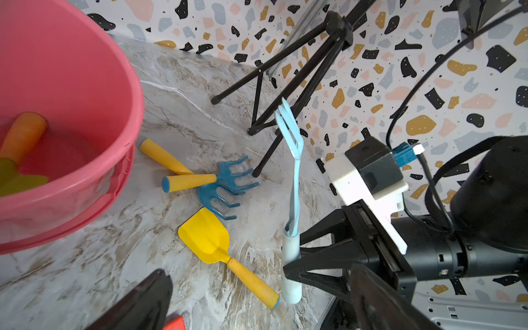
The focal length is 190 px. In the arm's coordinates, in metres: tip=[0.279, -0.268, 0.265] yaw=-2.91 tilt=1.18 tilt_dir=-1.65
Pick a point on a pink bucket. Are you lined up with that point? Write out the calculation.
Pink bucket: pixel (68, 77)
Spot straight below the gripper: (155, 297)
Gap right in the image ~ -0.171 m
Gap up in the image ~ 0.193 m
Image right, in the arm's axes = (cos(yaw), sin(yaw)) = (cos(-2.91), sin(-2.91)) = (-0.973, -0.230)
Image up, in the arm's axes = (-sin(yaw), cos(yaw)) = (0.230, -0.973)
Move = gap right * image right + gap up * image up = -0.171 * (-0.973, -0.230) + 0.193 * (0.230, -0.973) = (0.211, -0.148) m
Goal = tip + move = (0.279, -0.268) + (0.211, -0.148) = (0.490, -0.416) m
Distance to move = sqrt(0.211**2 + (-0.148)**2) = 0.258 m
Lined up (within 0.02 m)? 0.258 >= 0.02, so no
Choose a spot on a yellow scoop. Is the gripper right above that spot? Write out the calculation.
Yellow scoop: pixel (202, 233)
Spot straight below the gripper: (155, 297)
Gap right in the image ~ 0.051 m
Gap up in the image ~ 0.094 m
Image right, in the arm's axes = (cos(yaw), sin(yaw)) = (cos(-2.91), sin(-2.91)) = (-0.973, -0.230)
Image up, in the arm's axes = (-sin(yaw), cos(yaw)) = (0.230, -0.973)
Move = gap right * image right + gap up * image up = 0.051 * (-0.973, -0.230) + 0.094 * (0.230, -0.973) = (-0.028, -0.103) m
Goal = tip + move = (0.279, -0.268) + (-0.028, -0.103) = (0.251, -0.371) m
Distance to move = sqrt((-0.028)**2 + (-0.103)**2) = 0.107 m
Lined up (within 0.02 m)? 0.107 >= 0.02, so no
